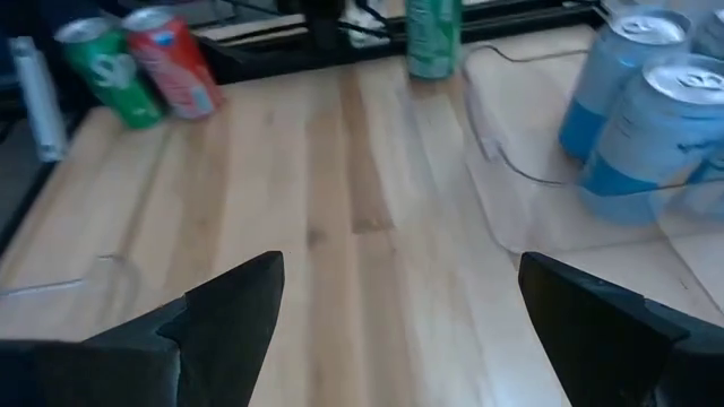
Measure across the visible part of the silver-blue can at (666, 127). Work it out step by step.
True size ≈ 13.3 cm
Edge pixels: (617, 222), (704, 57)
Apparent size = √((704 - 617)² + (222 - 57)²) = 187 px
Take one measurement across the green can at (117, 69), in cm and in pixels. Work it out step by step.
True size ≈ 6.0 cm
Edge pixels: (90, 85), (134, 60)
Apparent size = √((134 - 90)² + (85 - 60)²) = 51 px
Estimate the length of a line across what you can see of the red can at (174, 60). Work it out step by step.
True size ≈ 6.1 cm
Edge pixels: (150, 74), (197, 48)
Apparent size = √((197 - 150)² + (74 - 48)²) = 54 px
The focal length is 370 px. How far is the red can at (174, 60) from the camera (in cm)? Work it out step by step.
Distance from the camera = focal length × true size / apparent size = 370 × 6.1 / 54 = 41.8 cm
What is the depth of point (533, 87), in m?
0.441
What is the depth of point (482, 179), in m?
0.364
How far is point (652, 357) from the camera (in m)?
0.062
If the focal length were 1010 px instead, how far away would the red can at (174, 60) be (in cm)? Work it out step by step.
Distance from the camera = focal length × true size / apparent size = 1010 × 6.1 / 54 = 114.1 cm
